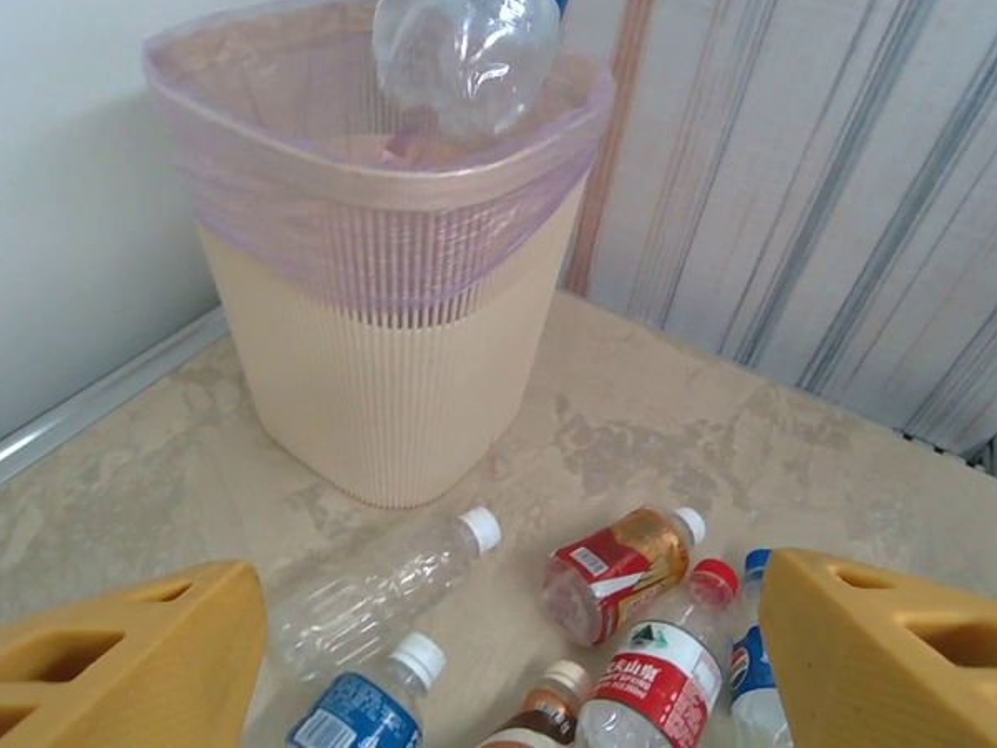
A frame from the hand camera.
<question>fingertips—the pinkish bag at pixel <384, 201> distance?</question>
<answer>~9.3 in</answer>
